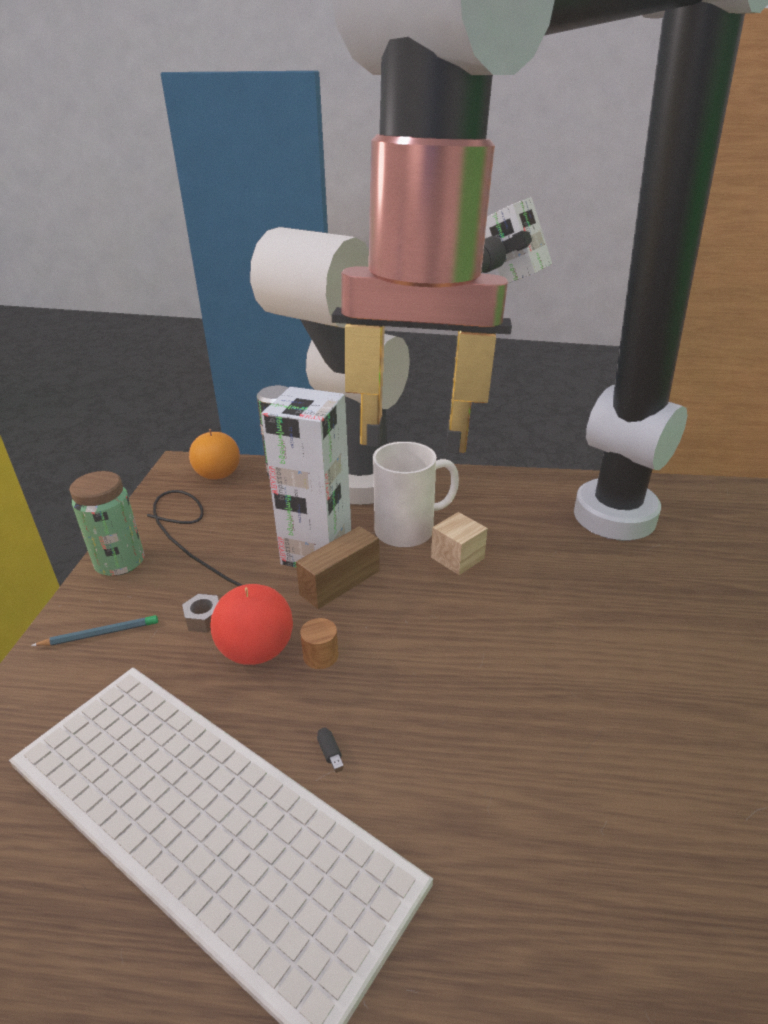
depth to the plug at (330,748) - 57.3 centimeters
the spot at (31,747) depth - 57.5 centimeters
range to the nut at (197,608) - 72.8 centimeters
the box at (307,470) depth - 70.9 centimeters
